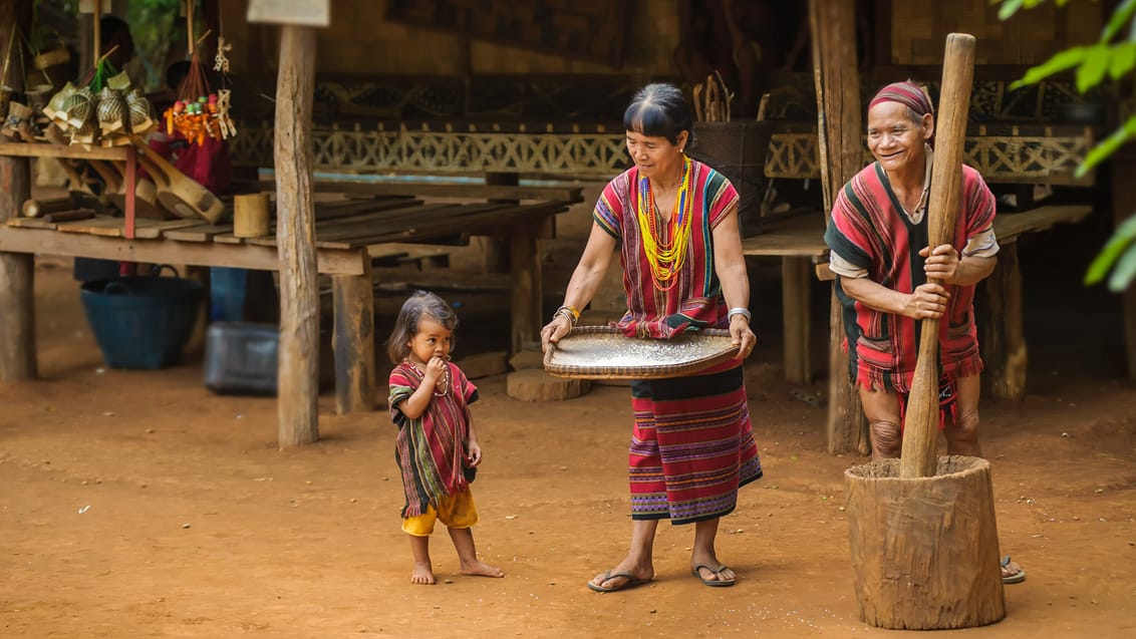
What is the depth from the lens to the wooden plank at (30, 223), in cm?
1873.4
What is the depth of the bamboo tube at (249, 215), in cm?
1703.1
